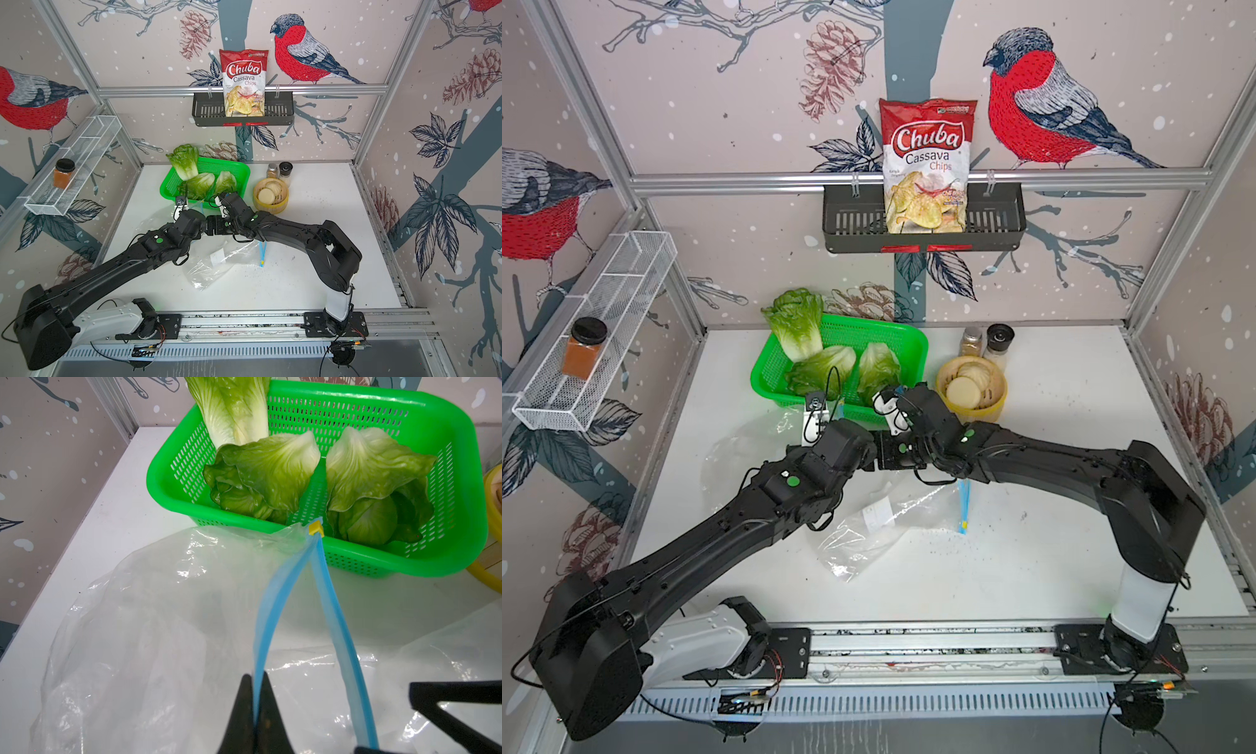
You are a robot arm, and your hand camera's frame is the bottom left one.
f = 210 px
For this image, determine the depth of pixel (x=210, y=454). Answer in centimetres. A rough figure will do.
approx. 36 centimetres
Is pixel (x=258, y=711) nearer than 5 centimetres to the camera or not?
no
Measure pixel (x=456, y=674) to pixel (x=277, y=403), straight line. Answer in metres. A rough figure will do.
approx. 0.42 metres
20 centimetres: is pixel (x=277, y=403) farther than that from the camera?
yes
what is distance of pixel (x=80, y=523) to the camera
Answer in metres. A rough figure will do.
approx. 0.45 metres
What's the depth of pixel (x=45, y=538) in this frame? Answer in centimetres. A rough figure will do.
approx. 39 centimetres
